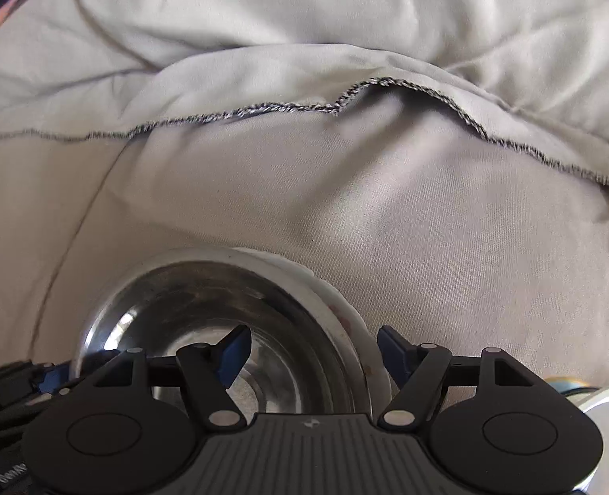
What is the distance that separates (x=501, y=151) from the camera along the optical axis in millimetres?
244

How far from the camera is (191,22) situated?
0.273m

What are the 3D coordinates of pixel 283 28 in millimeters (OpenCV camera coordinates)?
(-27, -267, 288)

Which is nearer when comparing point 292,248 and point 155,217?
point 292,248

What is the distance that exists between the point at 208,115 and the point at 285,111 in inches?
3.18

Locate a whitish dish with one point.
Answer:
(372, 351)

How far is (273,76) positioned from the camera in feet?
0.959

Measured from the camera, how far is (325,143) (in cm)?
25.1

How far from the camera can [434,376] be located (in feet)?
0.230

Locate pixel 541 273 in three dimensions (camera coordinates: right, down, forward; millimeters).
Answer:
(196, 18, 187)

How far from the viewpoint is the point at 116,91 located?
1.122 feet

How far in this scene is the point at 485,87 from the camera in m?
0.280

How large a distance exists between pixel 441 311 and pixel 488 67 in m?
0.293

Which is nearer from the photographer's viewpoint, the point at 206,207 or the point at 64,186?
the point at 206,207

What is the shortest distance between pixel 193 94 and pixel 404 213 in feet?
0.901

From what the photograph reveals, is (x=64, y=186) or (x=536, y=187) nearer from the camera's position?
(x=536, y=187)

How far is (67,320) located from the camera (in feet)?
0.677
